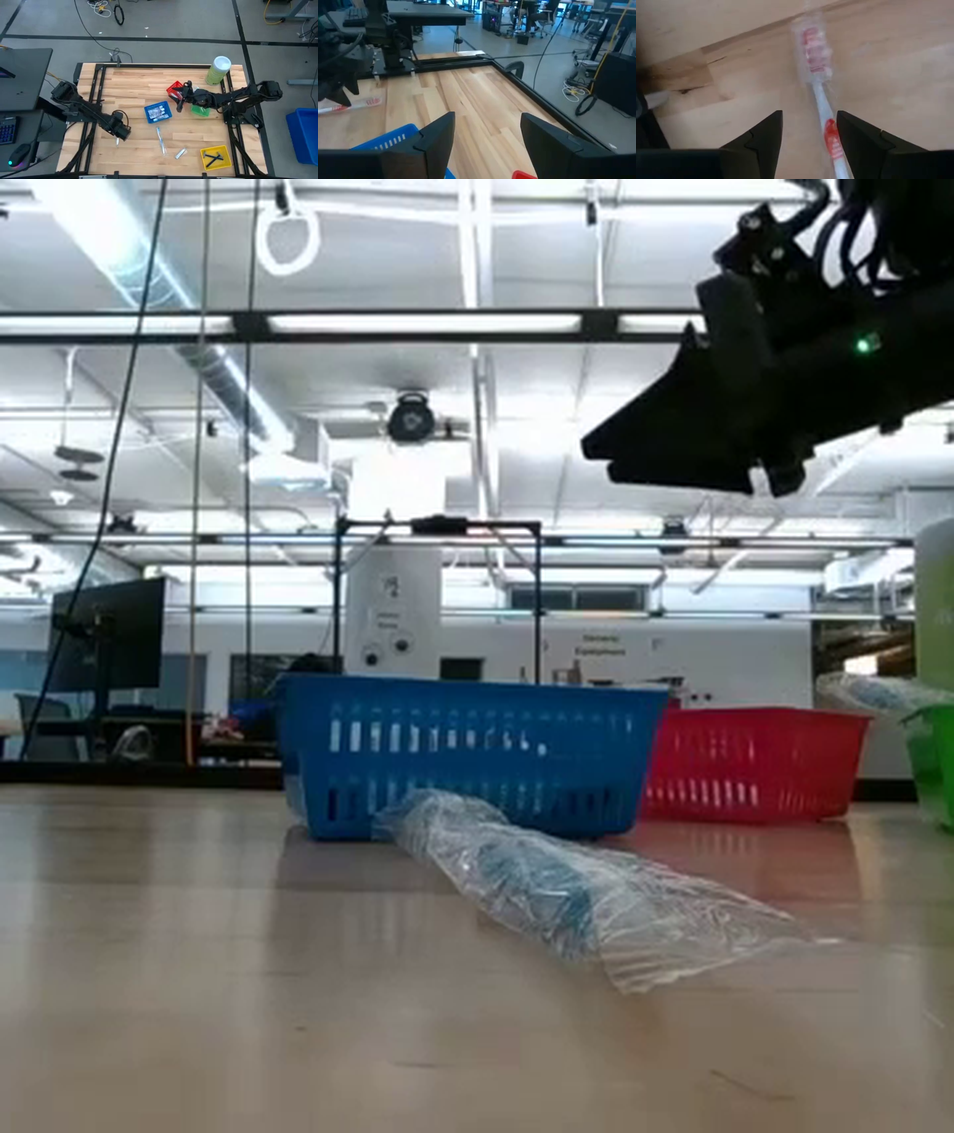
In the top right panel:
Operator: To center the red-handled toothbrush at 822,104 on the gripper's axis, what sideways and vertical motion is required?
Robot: 1.0 cm right, then 0.2 cm up
